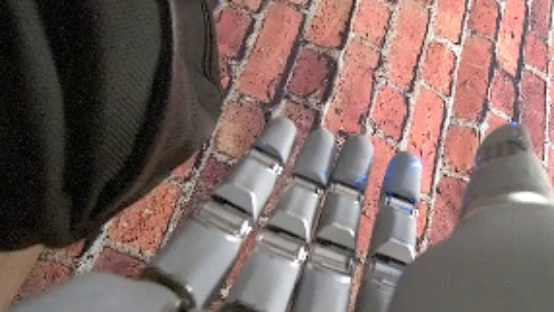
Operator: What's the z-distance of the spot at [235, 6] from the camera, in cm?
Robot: 75.1
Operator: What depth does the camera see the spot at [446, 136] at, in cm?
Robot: 70.2
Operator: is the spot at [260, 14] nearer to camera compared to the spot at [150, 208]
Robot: no
